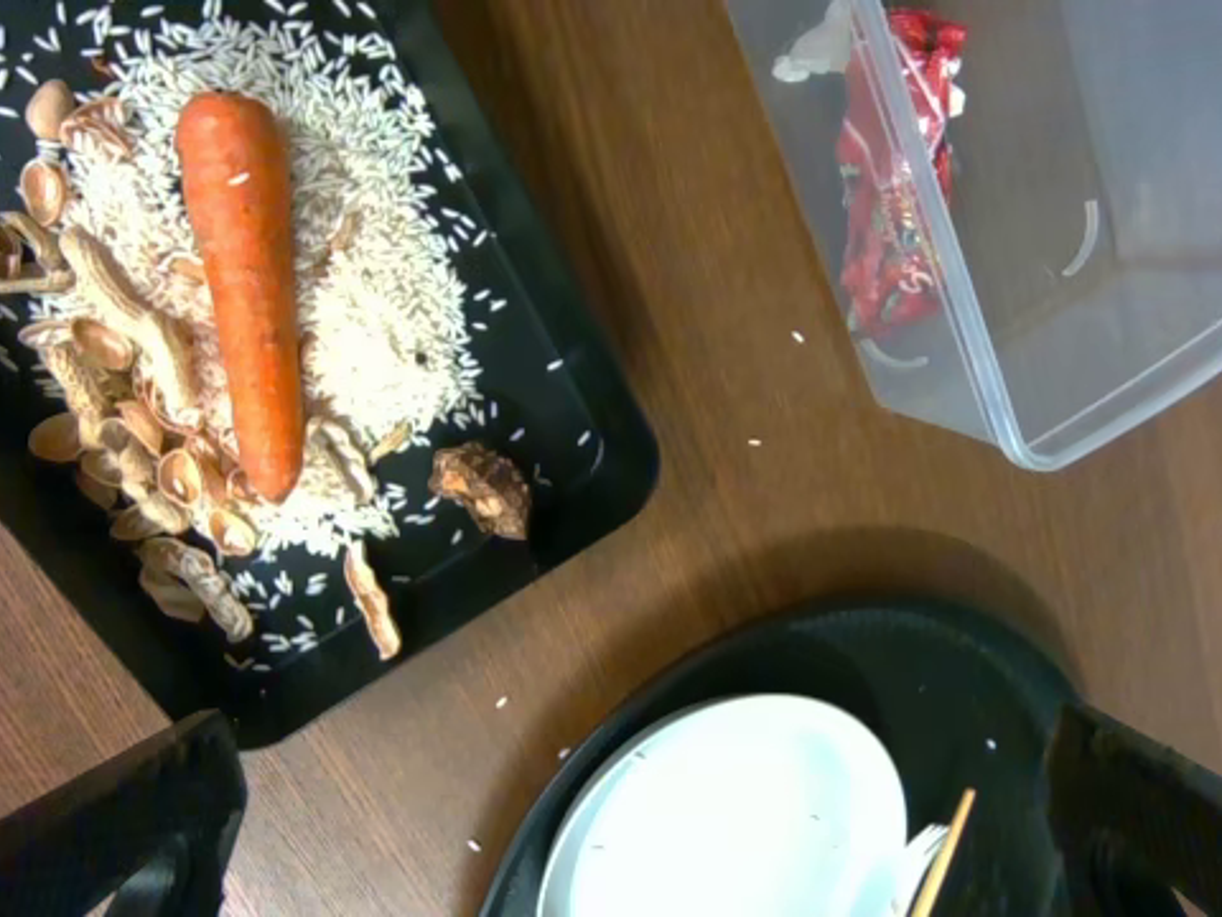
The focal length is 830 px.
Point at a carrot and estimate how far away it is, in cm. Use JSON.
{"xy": [230, 138], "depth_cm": 24.9}
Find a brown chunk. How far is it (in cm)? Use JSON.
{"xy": [479, 482], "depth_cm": 30.7}
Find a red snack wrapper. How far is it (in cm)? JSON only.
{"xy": [887, 278], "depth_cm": 31.5}
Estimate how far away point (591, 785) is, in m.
0.350
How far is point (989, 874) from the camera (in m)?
0.461
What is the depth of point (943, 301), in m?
0.275
